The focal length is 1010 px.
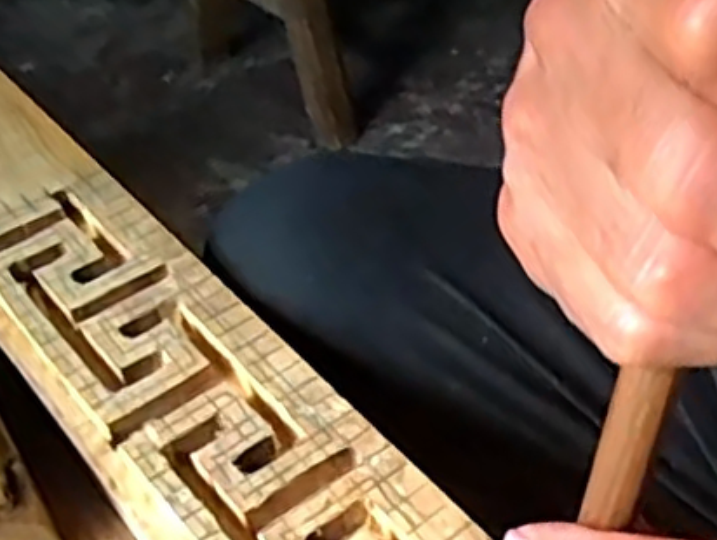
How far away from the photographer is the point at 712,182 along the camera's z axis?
0.159m

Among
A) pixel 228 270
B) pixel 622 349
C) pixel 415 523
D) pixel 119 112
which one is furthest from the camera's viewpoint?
pixel 119 112

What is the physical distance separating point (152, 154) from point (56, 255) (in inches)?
35.61

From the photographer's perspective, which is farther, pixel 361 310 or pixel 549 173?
pixel 361 310

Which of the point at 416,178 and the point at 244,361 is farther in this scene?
the point at 416,178

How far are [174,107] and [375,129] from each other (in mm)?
280

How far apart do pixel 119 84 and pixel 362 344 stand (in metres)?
1.174

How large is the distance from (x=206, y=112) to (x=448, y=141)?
33.7 cm

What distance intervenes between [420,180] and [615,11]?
25.5 centimetres

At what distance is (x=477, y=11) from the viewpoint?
157.3 cm

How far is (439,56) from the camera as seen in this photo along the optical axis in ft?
4.861

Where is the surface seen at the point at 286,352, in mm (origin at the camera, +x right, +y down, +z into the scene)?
(-27, 31, 388)

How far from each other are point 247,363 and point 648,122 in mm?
245

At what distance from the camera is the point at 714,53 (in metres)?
0.153

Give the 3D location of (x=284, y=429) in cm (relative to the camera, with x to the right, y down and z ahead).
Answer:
(-2.6, 5.8, 37.0)

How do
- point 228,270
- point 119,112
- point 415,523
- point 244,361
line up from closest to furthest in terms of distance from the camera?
1. point 415,523
2. point 244,361
3. point 228,270
4. point 119,112

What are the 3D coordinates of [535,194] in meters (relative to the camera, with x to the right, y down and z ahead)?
(0.037, -0.016, 0.208)

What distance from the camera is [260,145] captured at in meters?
1.338

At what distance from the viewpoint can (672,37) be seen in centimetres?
15.7

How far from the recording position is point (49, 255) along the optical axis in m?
0.443

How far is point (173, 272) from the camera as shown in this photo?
1.393ft

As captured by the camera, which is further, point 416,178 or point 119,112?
point 119,112

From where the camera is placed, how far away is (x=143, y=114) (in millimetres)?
1393
